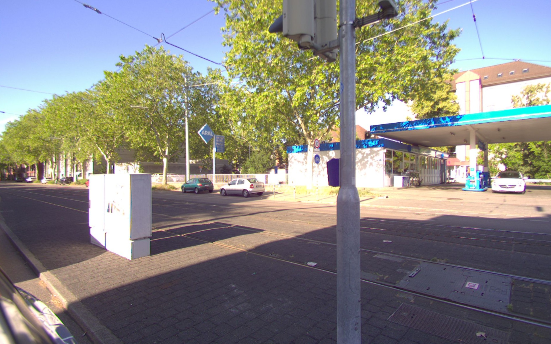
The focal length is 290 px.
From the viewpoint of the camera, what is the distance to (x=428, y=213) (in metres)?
11.2

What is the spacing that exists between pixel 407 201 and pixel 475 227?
28.7ft

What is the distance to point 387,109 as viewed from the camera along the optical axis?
68.3 ft

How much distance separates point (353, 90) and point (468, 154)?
2285 inches

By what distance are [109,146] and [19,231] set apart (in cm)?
4481

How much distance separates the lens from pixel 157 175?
41.0 meters

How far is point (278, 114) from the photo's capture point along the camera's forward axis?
2358cm

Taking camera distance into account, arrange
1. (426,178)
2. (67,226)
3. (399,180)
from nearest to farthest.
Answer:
(67,226)
(399,180)
(426,178)

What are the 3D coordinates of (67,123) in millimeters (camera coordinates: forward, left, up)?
(37917, 27017, 6083)

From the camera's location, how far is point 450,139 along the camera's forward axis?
27358 millimetres

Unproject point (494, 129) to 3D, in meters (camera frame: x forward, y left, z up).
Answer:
(21.55, -16.79, 3.05)

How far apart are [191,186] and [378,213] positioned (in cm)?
1951

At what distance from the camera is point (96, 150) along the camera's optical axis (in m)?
42.5

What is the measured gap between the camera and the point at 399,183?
23.5 metres

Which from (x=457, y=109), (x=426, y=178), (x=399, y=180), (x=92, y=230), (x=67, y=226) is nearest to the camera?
(x=92, y=230)

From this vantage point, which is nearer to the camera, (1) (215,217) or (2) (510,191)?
(1) (215,217)

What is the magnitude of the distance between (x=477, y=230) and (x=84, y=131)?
46.6m

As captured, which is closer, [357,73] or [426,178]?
[357,73]

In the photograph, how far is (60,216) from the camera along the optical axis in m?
10.1

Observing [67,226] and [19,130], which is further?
[19,130]

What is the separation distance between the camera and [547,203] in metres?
13.3

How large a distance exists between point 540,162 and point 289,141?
40282mm

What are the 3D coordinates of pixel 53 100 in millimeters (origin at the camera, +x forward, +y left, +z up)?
(50175, 38108, 12014)
